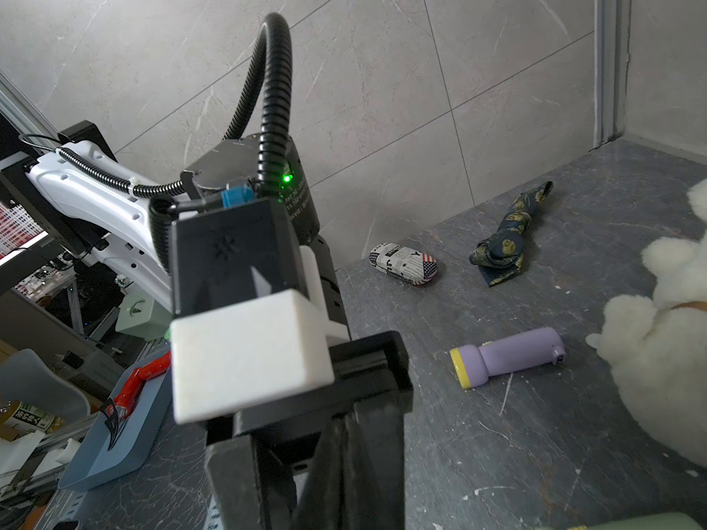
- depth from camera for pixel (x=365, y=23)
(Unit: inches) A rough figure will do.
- 21 in
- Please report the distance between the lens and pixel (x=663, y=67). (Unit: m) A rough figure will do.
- 0.49 m
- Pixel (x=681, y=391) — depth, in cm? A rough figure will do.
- 22 cm
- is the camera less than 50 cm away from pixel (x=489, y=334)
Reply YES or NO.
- YES
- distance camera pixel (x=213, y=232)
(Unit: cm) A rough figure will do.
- 8 cm
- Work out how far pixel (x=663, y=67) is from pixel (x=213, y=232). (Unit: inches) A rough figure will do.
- 29 in
